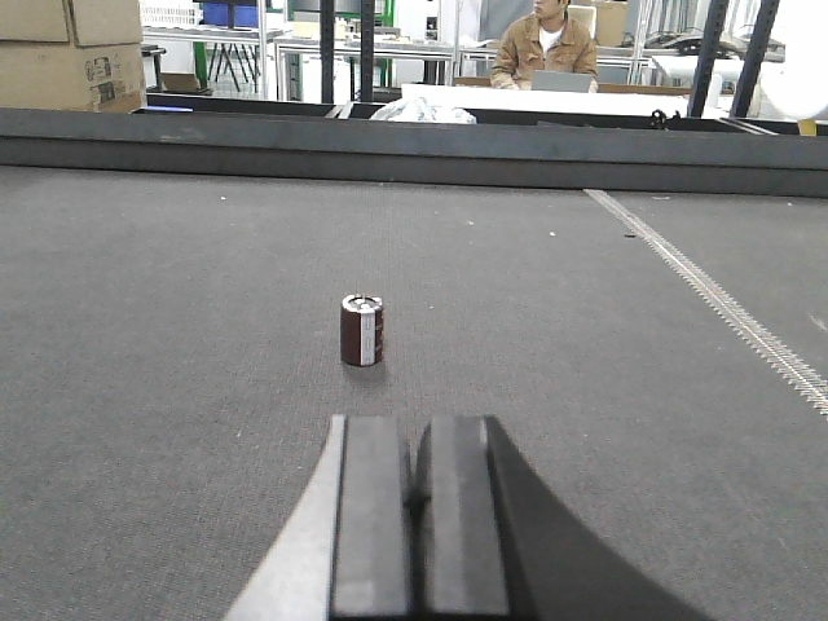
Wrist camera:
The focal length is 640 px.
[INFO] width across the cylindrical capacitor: 3 cm
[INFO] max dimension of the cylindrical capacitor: 5 cm
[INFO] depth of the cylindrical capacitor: 42 cm
